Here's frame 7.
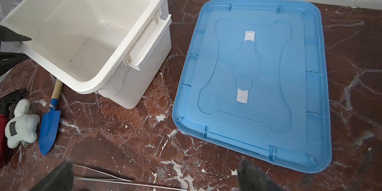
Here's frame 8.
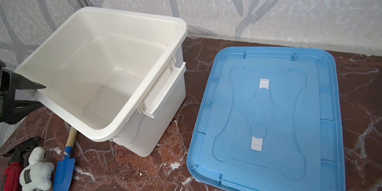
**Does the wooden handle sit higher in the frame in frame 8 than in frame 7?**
No.

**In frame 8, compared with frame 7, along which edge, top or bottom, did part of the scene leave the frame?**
Bottom.

